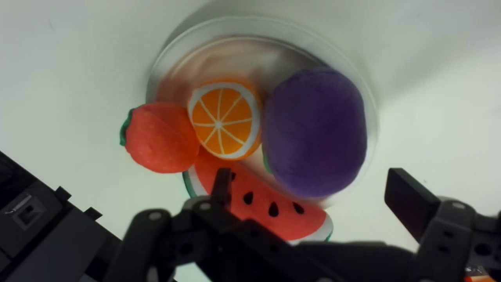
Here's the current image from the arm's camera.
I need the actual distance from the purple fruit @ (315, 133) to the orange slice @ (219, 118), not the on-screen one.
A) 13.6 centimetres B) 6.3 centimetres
B) 6.3 centimetres
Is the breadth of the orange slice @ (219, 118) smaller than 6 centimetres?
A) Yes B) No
A) Yes
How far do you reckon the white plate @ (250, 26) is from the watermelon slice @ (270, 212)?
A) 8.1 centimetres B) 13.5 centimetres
B) 13.5 centimetres
